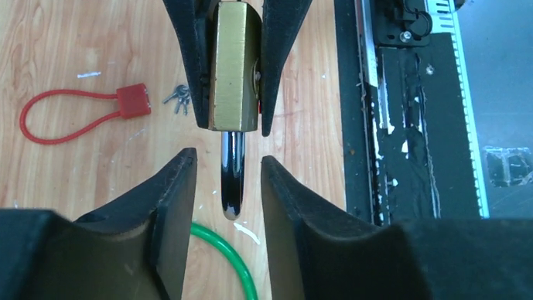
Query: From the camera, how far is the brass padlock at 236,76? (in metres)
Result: Along the camera's viewing axis, the brass padlock at 236,76 is 0.100 m out.
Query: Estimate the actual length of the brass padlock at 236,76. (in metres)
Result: At full length, the brass padlock at 236,76 measures close to 0.039 m.
